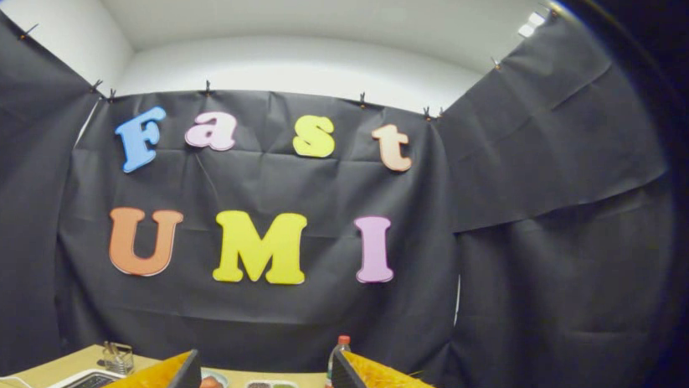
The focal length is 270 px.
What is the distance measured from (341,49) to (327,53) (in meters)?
0.138

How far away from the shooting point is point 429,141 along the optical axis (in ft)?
4.722

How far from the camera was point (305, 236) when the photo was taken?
1062mm

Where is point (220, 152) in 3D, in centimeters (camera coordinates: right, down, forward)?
(-53.2, -22.5, 109.7)

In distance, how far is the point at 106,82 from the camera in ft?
3.616

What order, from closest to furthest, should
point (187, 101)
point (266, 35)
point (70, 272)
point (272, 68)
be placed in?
point (70, 272), point (187, 101), point (272, 68), point (266, 35)

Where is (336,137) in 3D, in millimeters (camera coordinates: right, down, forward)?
(-26, -323, 1315)

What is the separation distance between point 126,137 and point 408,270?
1.509m

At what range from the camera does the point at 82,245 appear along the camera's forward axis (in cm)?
67.9

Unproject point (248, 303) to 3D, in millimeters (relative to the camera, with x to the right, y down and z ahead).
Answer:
(-347, 467, 881)

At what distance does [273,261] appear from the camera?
98.3 centimetres

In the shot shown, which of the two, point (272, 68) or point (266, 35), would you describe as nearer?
point (272, 68)

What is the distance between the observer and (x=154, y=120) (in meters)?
1.065

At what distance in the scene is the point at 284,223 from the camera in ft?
3.469

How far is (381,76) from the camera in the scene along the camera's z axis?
5.560ft

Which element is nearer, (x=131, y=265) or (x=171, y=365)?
(x=171, y=365)

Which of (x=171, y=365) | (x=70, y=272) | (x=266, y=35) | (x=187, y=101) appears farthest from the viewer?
(x=266, y=35)

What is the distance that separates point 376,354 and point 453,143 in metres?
1.248

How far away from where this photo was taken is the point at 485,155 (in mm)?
1148

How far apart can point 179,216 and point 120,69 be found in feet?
5.060

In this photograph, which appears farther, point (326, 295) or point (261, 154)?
point (261, 154)

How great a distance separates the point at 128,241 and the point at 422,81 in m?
2.125

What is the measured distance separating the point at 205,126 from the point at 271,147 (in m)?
0.348
